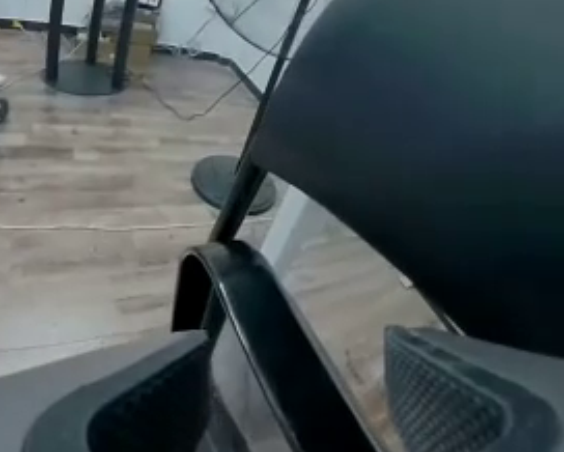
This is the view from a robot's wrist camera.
Is distance camera to the spot at pixel (117, 303) smaller than 0.7 m? Answer yes or no.
no
What distance separates the spot at pixel (119, 11) from the camera?
1.96 m
Which is closer: the spot at pixel (224, 183), the spot at pixel (206, 115)?
the spot at pixel (224, 183)
The spot at pixel (363, 355) closer than the spot at pixel (208, 193)? Answer yes or no.
yes
How far from the camera would you say the spot at pixel (202, 19) is?
2.45 m
